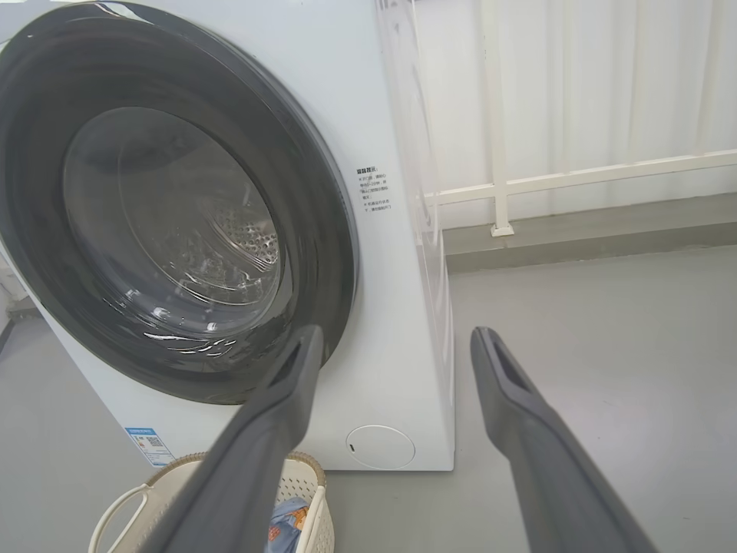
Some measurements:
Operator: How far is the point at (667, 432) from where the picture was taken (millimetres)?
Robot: It's about 566 millimetres away.
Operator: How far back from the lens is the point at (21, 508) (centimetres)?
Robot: Approximately 73.5 centimetres.
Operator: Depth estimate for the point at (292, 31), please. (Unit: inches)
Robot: Maybe 13.1 inches.
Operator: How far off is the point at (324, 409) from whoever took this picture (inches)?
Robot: I'd say 21.7 inches.
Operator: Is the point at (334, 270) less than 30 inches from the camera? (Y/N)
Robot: Y.
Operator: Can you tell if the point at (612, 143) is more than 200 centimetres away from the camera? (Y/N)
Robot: N.
